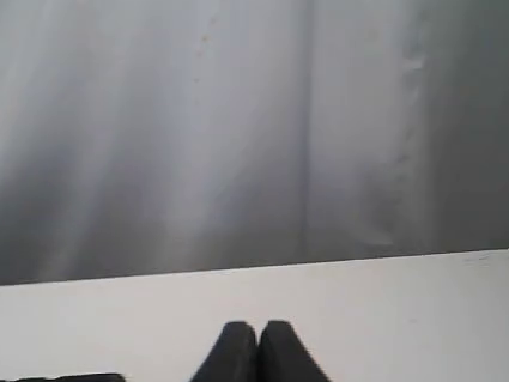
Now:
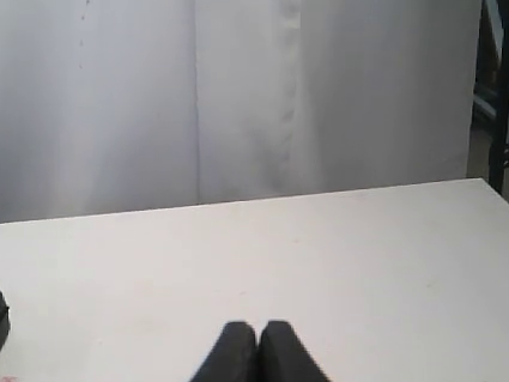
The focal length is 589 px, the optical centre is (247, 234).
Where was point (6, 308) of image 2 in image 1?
out of view
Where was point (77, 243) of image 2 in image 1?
[193, 315]
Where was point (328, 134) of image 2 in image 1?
[446, 194]
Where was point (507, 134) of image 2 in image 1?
out of view
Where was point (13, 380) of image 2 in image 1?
out of view
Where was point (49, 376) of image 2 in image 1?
out of view
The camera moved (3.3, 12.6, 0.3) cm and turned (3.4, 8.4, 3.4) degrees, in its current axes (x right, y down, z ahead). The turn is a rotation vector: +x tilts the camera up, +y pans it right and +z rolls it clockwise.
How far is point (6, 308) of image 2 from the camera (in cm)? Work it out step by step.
Match in image 1: out of view, so can't triangulate
Estimated depth ≈ 47.6 cm
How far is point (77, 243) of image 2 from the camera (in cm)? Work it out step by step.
Match in image 1: (193, 315)
Lens distortion: small
With the camera's turn undone = (193, 315) rotated by (-3.4, -8.4, -3.4) degrees = (109, 359)
Parallax in y = 359 - 243 = 116 px
Pixels from centre = 359 - 234 = 125 px
Depth = (focal length · move down - pixels from centre · move ahead) / parallax = (589 · 12.6 - 125 · 0.3) / 116 = (7421.4 - 37.5) / 116 = 7383.9 / 116 = 63.7 cm
